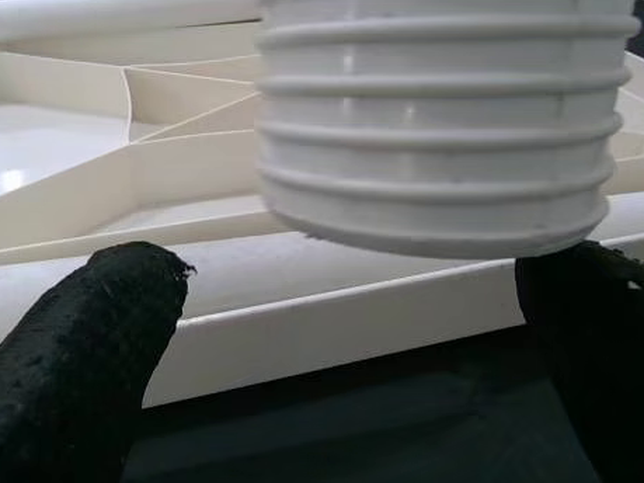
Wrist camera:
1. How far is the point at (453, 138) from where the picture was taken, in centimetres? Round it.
approx. 7 centimetres
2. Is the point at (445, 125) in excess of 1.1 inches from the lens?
yes
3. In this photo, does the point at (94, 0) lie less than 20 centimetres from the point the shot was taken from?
no
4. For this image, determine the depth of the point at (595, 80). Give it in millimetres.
approx. 69 millimetres
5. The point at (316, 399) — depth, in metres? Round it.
approx. 0.19 metres
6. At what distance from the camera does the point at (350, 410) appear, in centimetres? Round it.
approx. 19 centimetres
